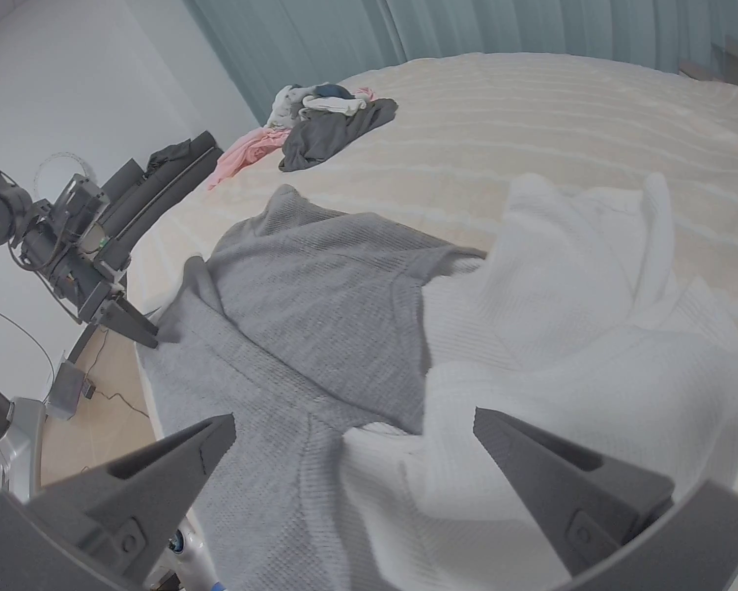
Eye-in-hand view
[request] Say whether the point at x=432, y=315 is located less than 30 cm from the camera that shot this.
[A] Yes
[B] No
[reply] [A] Yes
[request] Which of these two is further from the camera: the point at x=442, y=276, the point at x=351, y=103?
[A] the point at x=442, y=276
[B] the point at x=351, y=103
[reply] [B] the point at x=351, y=103
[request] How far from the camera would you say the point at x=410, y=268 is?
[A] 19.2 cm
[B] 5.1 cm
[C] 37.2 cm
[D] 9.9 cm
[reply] [A] 19.2 cm
